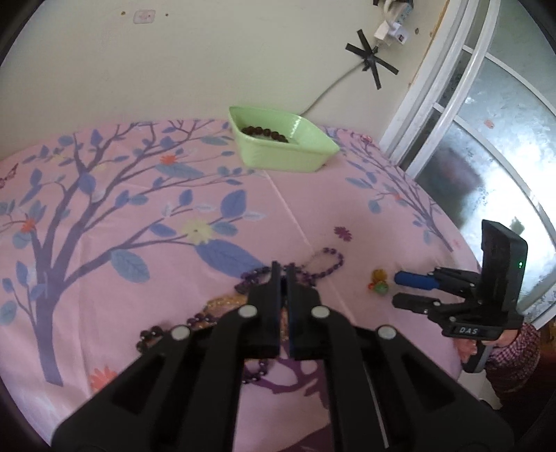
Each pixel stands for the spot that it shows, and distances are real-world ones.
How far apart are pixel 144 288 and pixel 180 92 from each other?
1.104ft

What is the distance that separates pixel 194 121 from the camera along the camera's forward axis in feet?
1.189

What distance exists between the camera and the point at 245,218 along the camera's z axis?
9.25 inches

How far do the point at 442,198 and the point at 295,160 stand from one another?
561mm

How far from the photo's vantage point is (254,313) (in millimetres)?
76

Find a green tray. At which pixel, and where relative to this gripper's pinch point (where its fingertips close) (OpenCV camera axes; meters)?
[295, 152], offset (0.022, -0.132, 0.167)

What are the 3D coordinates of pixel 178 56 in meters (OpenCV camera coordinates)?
(-0.171, -0.274, 0.250)

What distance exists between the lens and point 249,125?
39.4 cm

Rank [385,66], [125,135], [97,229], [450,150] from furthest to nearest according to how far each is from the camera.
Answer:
[450,150], [385,66], [125,135], [97,229]

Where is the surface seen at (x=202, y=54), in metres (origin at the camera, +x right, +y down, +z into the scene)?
(-0.134, -0.285, 0.267)

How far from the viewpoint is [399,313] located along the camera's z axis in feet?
0.674

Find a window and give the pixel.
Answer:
(486,139)

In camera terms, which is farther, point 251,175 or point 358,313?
point 251,175

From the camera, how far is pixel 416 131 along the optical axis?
1.932 ft

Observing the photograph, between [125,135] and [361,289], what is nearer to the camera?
[361,289]

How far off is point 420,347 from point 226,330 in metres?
0.241

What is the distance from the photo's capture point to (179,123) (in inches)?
13.56

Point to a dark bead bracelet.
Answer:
(264, 132)

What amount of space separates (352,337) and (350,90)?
1.864ft

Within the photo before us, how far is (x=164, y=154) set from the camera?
0.896 feet
